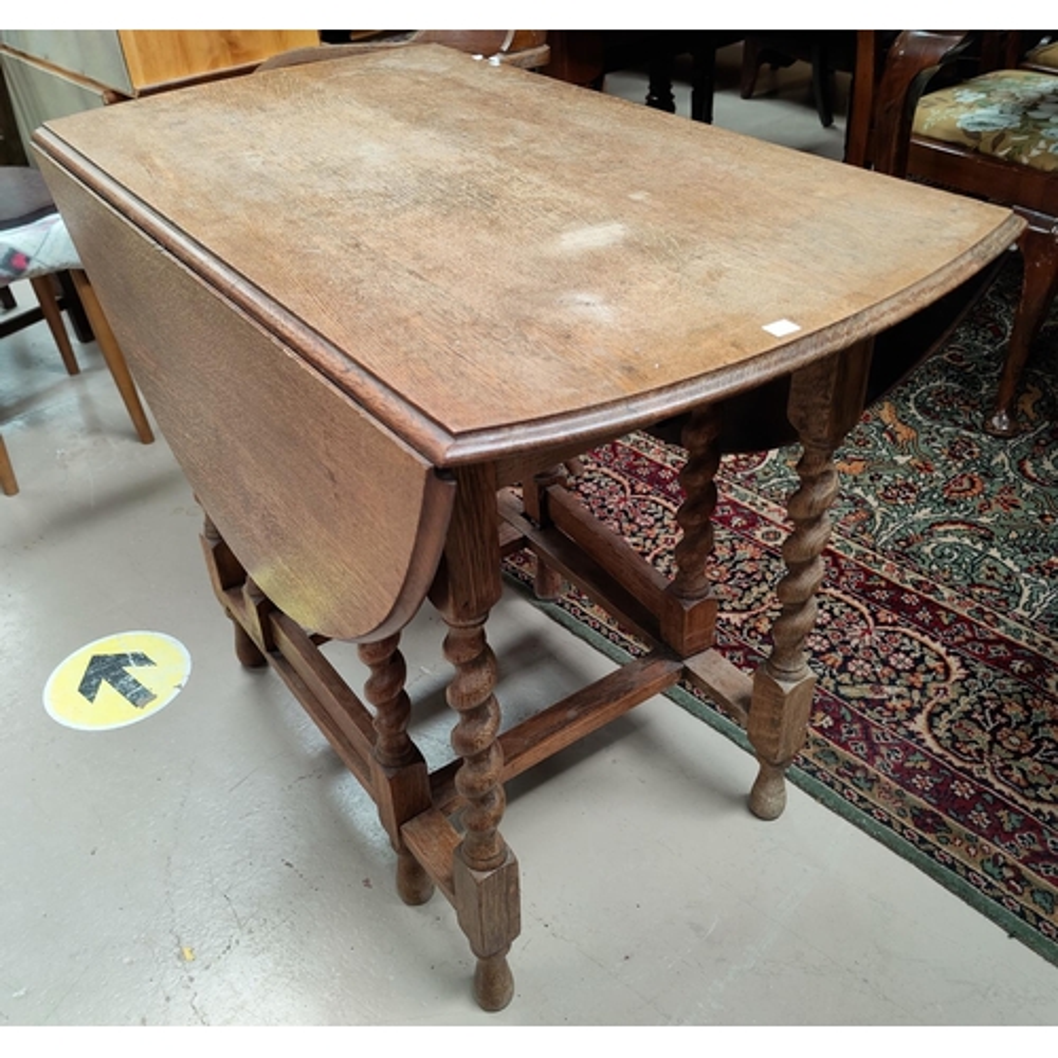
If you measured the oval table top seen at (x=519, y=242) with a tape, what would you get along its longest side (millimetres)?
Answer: 953 mm
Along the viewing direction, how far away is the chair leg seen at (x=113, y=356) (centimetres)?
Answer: 270.1 cm
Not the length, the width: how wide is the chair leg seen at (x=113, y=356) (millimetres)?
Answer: 29 mm
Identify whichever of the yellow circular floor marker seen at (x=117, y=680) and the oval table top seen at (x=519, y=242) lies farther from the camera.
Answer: the yellow circular floor marker
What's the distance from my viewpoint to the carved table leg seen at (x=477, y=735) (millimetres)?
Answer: 1634 mm
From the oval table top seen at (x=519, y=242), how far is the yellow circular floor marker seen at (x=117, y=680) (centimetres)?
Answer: 95.5 cm
